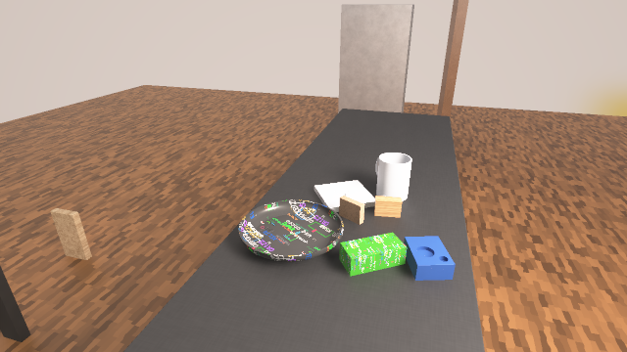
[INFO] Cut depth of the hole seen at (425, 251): 0.3 inches
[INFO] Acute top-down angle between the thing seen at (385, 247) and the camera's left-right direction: 18°
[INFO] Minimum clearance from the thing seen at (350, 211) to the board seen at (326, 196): 0.3 inches
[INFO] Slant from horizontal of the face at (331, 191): 0°
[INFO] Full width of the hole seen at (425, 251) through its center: 1.4 inches
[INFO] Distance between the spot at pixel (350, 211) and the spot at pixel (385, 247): 7.0 inches
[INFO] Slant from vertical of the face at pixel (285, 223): 90°
